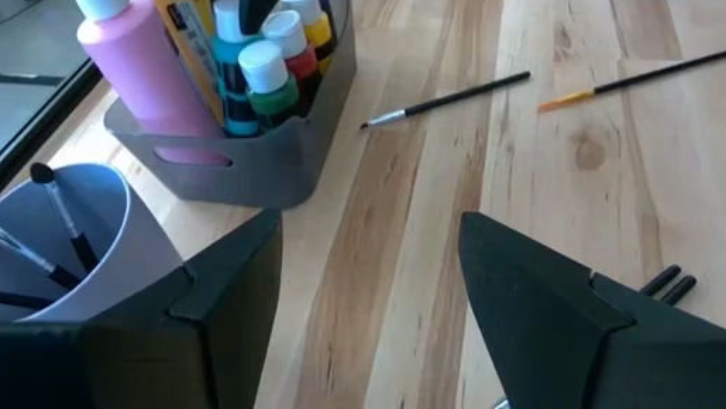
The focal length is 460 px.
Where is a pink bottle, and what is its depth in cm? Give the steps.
Position in the image: (123, 37)
Opposite edges: (104, 77), (170, 42)
Apparent span = √((170 - 104)² + (77 - 42)²) = 75 px
Real span ≈ 4.6 cm
Depth = focal length · real span / apparent span = 460 · 4.6 / 75 = 28.2 cm
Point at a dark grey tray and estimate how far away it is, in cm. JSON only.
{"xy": [271, 176], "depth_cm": 29.6}
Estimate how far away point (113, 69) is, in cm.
27.5
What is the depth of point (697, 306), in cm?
22.8
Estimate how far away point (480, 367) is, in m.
0.231
